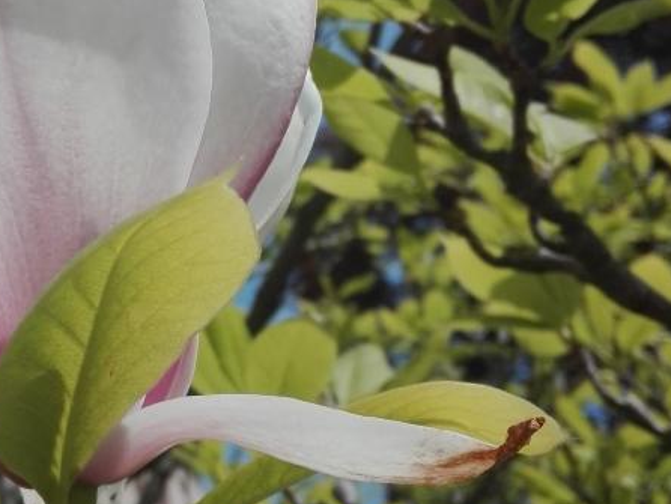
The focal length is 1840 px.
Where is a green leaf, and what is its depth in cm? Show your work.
Pixel: (113, 331)
Edges: (2, 458), (233, 193)
Size in pixels = √((233 - 2)² + (458 - 193)²) = 352 px
Real size ≈ 5.0 cm
Depth = focal length × real size / size in pixels = 1840 × 5.0 / 352 = 26.1 cm
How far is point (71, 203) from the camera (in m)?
0.28
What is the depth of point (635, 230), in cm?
100.1
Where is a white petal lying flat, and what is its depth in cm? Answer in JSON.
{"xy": [39, 53], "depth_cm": 27.0}
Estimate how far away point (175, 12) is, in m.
0.27
